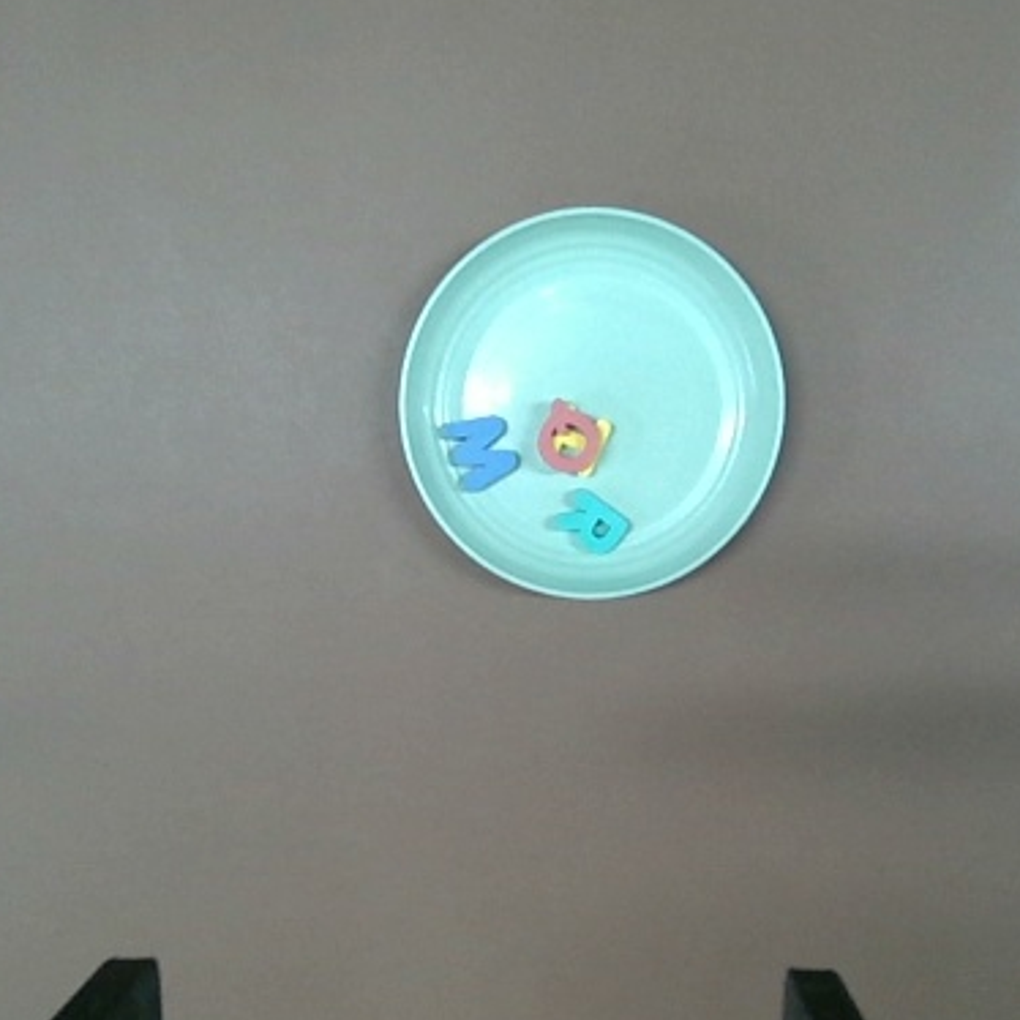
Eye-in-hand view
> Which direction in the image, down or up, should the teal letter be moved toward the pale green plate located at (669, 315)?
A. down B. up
B
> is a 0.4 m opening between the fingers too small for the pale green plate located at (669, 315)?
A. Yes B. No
B
